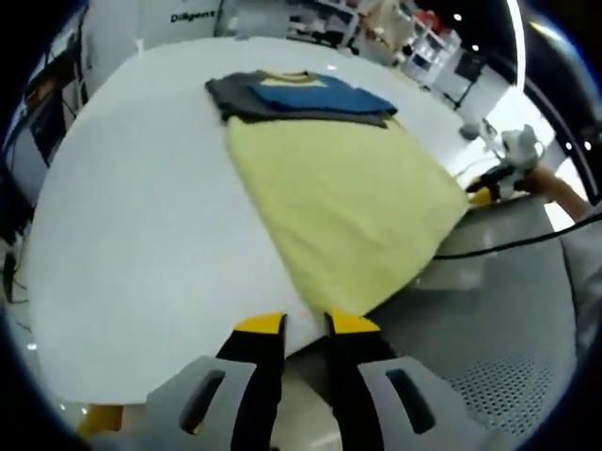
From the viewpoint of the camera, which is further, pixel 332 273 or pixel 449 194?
pixel 449 194

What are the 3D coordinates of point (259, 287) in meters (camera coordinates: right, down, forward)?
(-0.032, 0.043, 0.133)

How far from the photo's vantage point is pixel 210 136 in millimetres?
194

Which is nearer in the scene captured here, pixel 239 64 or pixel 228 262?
pixel 228 262

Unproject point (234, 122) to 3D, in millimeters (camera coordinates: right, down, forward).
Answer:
(-84, -124, 207)

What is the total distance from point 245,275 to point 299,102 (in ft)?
0.859

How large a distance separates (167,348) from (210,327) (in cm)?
3.7

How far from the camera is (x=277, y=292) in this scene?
0.134 m

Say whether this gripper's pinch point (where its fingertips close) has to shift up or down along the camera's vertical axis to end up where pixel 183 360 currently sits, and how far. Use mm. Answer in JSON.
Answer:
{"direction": "down", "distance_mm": 37}

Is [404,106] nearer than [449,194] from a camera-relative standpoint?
No

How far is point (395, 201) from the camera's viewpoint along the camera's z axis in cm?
21.7

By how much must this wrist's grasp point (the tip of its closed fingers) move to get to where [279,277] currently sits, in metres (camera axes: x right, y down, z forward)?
(-0.016, -0.013, 0.016)

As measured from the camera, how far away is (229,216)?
0.503 ft

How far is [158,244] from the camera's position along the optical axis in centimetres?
12.3

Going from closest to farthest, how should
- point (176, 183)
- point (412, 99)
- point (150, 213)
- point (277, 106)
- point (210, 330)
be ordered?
point (210, 330) < point (150, 213) < point (176, 183) < point (277, 106) < point (412, 99)

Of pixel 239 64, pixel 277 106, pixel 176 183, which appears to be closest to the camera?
pixel 176 183

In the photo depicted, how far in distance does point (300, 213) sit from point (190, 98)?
0.875 feet

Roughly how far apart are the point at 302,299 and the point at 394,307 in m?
0.083

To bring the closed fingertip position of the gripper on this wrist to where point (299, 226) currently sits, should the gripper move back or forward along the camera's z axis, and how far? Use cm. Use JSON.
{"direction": "forward", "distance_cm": 4.1}

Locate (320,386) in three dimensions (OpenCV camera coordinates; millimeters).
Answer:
(10, 111, 105)

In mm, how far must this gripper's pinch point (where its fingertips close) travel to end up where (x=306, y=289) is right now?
17

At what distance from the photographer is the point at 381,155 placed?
26.2 centimetres

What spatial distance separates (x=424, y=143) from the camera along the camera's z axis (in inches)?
14.73

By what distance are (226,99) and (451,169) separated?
473 millimetres

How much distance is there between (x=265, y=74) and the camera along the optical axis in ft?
1.029

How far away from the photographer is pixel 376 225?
0.186m

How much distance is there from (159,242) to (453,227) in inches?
14.07
